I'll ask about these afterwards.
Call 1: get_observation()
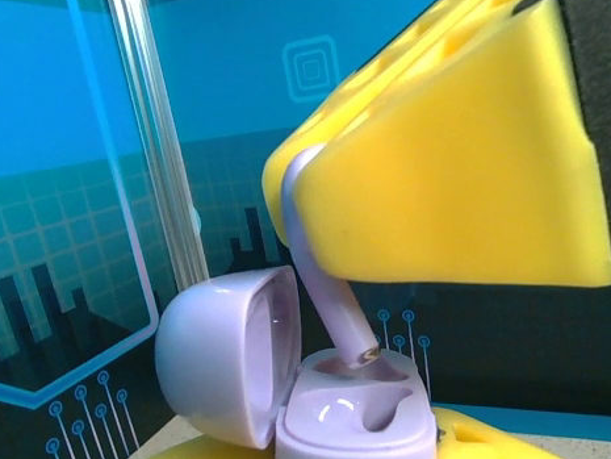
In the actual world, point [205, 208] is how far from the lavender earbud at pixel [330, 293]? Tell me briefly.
~74.9 cm
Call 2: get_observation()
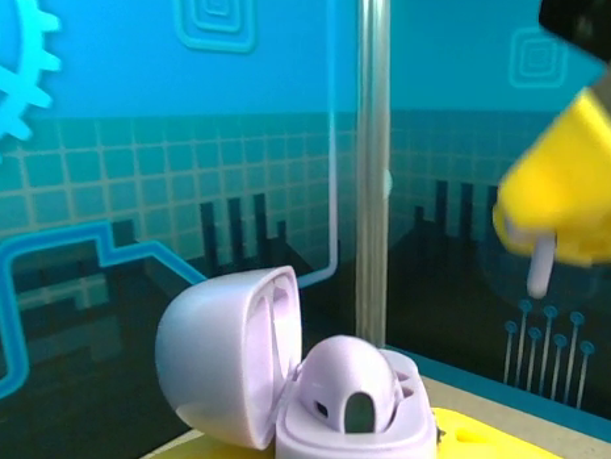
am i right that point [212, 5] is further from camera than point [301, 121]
No.
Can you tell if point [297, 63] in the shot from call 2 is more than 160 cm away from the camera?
No.
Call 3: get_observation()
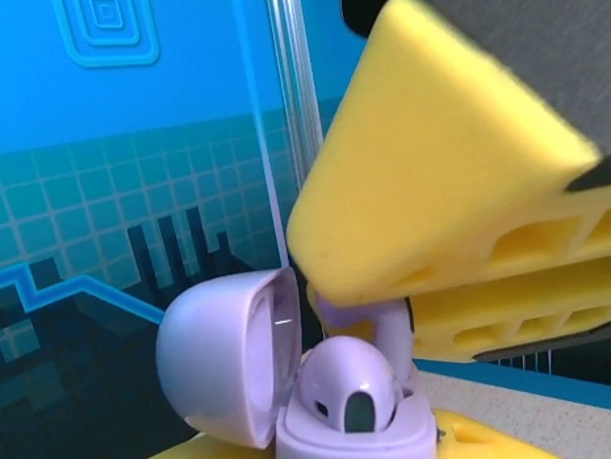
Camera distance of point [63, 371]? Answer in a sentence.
Point [63, 371] sits about 56.7 cm away.
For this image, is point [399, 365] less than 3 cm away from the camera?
No.
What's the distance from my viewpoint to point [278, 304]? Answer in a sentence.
I'd say 8.2 cm.
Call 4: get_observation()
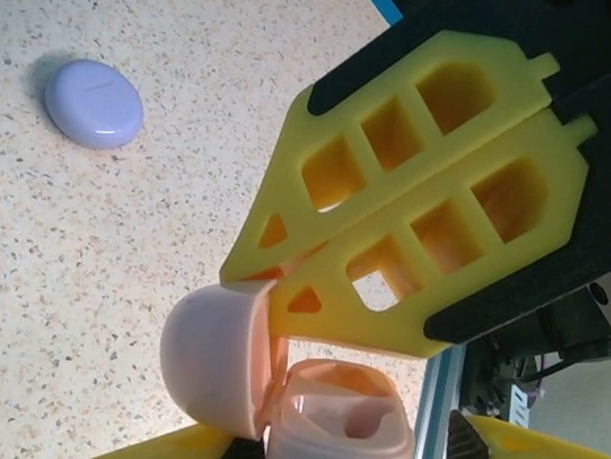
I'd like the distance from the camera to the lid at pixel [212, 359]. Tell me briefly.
About 6.8 cm.
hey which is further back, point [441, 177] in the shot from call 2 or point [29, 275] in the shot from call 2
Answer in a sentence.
Point [441, 177] in the shot from call 2, it's more distant.
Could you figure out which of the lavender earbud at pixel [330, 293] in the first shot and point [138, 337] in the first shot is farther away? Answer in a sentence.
Point [138, 337] in the first shot is more distant.
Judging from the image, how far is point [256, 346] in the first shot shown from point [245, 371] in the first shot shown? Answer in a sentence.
It comes to 0.9 cm.
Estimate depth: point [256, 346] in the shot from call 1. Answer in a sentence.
I'd say 6.5 cm.
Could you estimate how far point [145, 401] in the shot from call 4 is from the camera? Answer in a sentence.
The depth is 26.2 cm.
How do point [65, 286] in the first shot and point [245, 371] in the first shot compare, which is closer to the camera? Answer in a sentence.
It looks like point [245, 371] in the first shot is nearer.
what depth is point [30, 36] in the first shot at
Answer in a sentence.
I'd say 64.2 cm.
